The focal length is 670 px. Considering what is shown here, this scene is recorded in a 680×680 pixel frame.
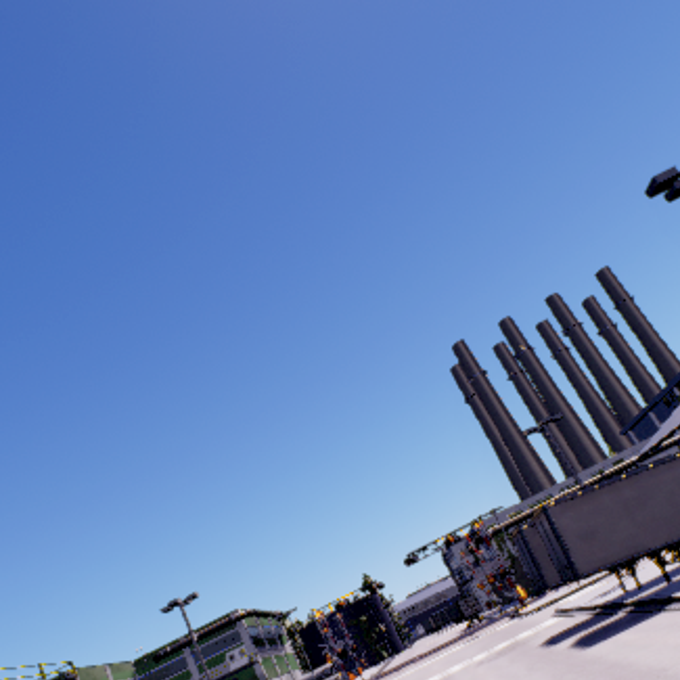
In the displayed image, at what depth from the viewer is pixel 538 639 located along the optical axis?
28807mm

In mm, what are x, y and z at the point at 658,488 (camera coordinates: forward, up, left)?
(23122, -5333, -10962)

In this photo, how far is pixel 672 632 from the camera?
1570 centimetres

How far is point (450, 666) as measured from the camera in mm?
36916

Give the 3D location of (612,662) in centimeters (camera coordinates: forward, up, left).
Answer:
(1559, -794, -662)

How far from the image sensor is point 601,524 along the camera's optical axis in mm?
22840

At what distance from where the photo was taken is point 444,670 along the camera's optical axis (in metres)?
36.1

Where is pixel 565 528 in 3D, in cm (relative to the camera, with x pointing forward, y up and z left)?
(2293, -673, -784)

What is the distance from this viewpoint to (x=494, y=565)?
5776cm

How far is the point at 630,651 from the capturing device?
15796mm

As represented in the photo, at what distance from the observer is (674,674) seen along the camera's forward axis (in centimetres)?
1167

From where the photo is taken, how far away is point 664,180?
731 inches
